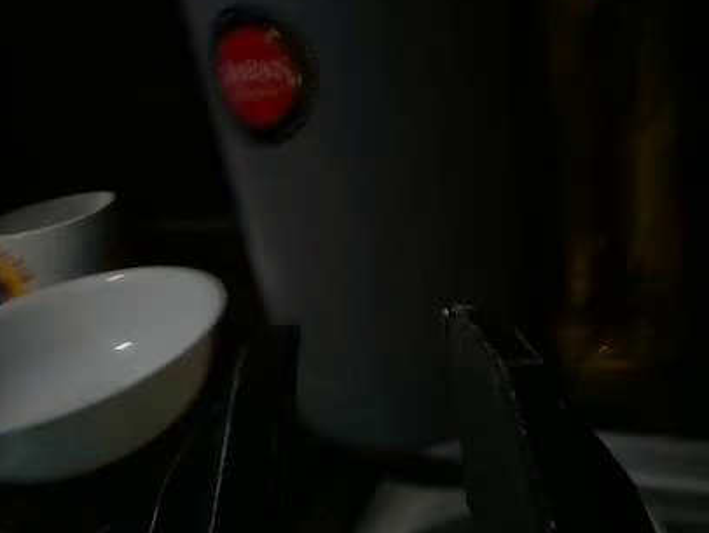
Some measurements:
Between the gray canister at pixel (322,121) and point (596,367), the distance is 17.0 centimetres.
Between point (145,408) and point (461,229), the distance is 15.3 centimetres.
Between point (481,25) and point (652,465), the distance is 18.9 centimetres.
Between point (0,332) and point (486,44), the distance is 29.9 centimetres.
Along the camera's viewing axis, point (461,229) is 27.5 centimetres out.
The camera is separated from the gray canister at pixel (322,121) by 24.8 centimetres.
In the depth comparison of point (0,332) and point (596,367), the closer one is point (596,367).
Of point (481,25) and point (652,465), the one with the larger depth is point (652,465).
